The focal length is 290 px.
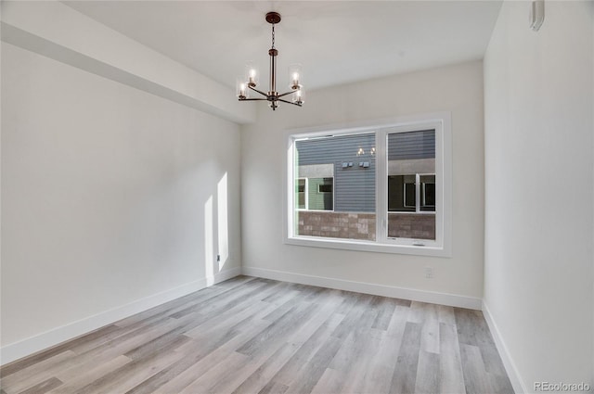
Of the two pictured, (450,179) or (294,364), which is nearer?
(294,364)

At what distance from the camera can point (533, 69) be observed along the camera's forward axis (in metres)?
1.61

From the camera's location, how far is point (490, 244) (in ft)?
9.36

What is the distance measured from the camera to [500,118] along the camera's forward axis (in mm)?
2355

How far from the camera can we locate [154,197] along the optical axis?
344 centimetres

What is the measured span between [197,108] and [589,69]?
12.7ft

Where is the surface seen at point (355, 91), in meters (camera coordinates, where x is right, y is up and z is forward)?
(0.80, 1.45, 3.95)

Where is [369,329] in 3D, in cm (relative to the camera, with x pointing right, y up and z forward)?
(71, -129, 281)

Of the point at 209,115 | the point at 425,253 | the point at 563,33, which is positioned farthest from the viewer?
the point at 209,115

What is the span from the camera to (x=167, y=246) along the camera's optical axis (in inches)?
141

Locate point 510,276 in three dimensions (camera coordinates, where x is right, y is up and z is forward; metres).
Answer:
(1.55, -0.58, 2.08)

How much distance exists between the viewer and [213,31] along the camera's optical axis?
2.74 m

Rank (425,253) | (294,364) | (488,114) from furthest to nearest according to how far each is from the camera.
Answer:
(425,253)
(488,114)
(294,364)

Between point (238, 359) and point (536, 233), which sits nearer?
point (536, 233)

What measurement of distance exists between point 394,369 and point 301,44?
3.05 m

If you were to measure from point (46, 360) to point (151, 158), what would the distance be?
2093 millimetres

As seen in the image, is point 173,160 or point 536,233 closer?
point 536,233

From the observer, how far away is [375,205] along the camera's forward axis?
13.1 feet

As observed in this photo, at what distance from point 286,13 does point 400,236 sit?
2.90m

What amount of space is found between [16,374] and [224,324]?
5.09ft

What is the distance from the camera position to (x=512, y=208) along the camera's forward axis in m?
2.03

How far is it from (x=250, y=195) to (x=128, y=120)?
2095 millimetres

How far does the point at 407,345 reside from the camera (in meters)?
2.50
